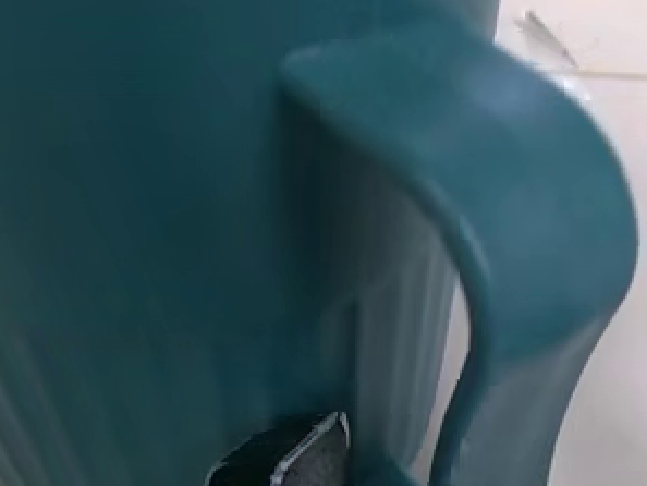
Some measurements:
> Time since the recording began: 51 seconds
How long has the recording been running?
The recording has been running for 51 seconds.
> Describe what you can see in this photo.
A close-up of a teal container with a thick curved handle on its right side fills most of the view. A dark object with a light, worn edge pokes in at the bottom, and a pale surface shows in the background.
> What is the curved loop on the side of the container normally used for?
Holding and lifting it
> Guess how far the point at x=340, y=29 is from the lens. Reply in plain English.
In camera coordinates, the point at x=340, y=29 has a depth of 71 millimeters.
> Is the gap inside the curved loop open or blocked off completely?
Open
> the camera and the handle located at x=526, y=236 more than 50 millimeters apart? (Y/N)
Y
